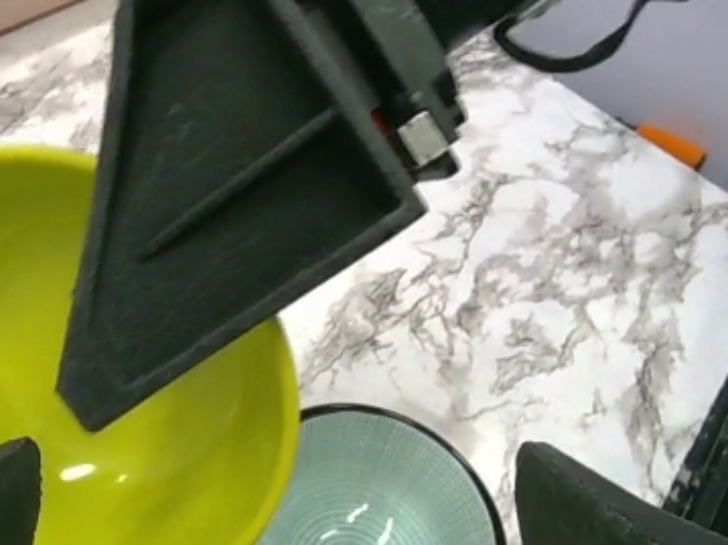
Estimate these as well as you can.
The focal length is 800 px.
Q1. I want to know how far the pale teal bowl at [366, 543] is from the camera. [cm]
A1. about 34.3 cm

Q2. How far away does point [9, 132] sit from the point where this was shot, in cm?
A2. about 49.5 cm

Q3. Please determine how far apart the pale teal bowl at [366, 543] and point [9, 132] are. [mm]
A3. about 341 mm

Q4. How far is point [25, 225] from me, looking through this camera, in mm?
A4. about 194 mm

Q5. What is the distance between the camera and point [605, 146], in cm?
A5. about 67.8 cm

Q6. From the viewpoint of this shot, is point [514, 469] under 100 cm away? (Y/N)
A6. Y

